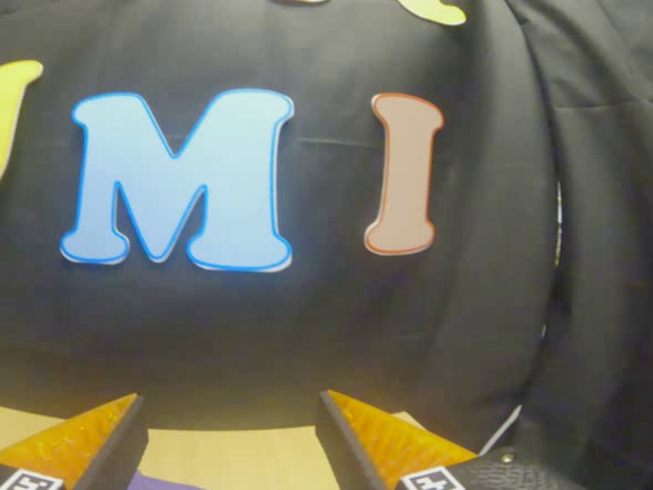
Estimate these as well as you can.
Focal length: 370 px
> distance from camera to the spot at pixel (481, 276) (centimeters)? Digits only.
68.5
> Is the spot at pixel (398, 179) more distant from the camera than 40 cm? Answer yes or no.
Yes
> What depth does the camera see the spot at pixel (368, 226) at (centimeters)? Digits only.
61.1
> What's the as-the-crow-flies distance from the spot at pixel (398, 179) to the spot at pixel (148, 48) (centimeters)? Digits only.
52.6
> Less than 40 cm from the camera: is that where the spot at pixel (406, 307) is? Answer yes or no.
No
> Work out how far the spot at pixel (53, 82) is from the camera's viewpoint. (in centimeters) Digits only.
43.3
